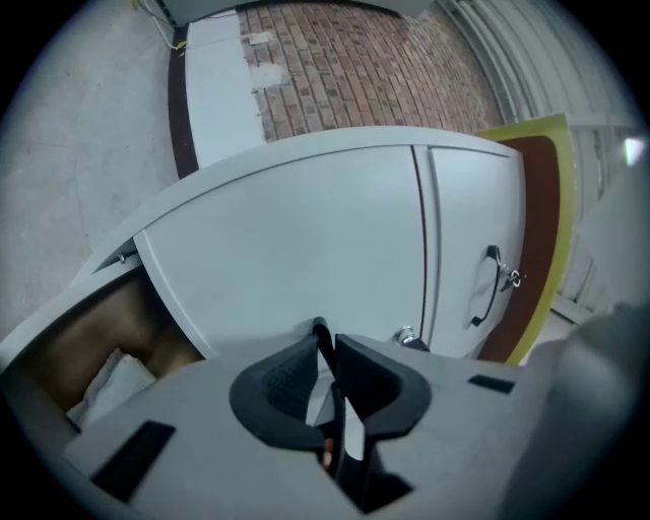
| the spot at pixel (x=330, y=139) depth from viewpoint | 6.9cm |
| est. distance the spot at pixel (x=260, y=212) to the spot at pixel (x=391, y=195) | 7.6cm |
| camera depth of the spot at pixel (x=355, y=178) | 7.8cm |
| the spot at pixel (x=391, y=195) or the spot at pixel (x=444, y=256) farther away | The spot at pixel (x=444, y=256) |
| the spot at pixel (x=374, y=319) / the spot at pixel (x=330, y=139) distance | 12.3cm |
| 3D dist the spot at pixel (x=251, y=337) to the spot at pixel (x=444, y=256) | 15.9cm |
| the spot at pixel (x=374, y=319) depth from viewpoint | 11.1cm |
